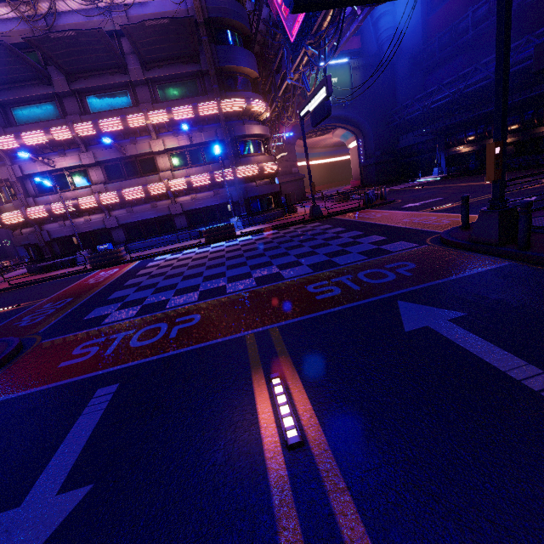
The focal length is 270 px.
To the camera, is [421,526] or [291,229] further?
[291,229]

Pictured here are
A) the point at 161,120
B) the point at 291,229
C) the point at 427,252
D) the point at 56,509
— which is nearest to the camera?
the point at 56,509

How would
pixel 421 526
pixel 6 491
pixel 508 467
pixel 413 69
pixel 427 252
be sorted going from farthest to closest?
pixel 413 69 → pixel 427 252 → pixel 6 491 → pixel 508 467 → pixel 421 526

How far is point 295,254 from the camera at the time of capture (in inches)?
435

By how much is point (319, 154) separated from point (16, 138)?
71.6 m

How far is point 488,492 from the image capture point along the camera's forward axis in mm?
2160

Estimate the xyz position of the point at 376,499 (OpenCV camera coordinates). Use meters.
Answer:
(0.88, 1.90, 2.27)

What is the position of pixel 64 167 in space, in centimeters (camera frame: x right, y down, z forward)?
(-1515, -759, 1983)

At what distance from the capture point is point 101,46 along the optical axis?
16422 mm

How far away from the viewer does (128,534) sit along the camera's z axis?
240cm

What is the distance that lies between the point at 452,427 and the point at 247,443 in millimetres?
2139

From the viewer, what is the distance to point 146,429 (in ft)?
11.6

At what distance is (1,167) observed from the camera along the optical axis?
18906 mm

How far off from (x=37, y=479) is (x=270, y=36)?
28293mm

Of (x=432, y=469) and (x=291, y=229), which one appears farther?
(x=291, y=229)

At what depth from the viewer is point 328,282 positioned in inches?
287

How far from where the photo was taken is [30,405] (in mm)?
4582

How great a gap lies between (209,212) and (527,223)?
20479 mm

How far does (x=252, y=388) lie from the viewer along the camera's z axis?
390 cm

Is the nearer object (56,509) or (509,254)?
(56,509)

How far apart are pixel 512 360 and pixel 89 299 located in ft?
41.3

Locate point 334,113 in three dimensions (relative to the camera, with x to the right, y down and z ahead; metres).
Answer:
(9.78, -24.81, 42.56)

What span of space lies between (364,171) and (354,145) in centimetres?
894
